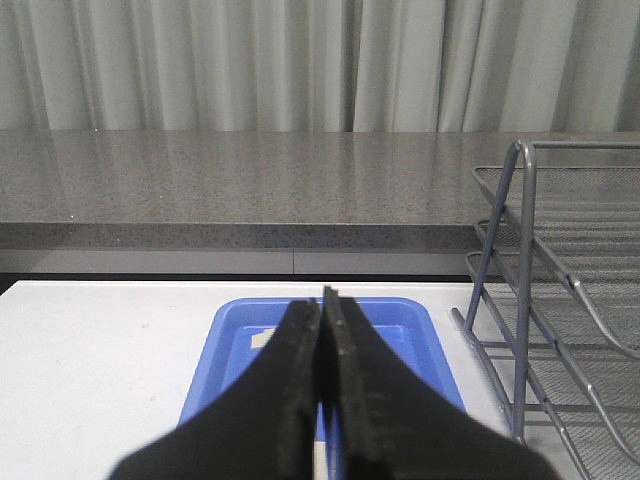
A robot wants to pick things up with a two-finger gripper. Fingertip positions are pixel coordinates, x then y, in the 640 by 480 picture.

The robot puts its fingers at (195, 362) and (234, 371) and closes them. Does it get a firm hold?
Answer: Yes

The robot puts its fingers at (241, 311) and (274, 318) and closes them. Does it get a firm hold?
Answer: No

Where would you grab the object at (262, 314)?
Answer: [[198, 349], [238, 359]]

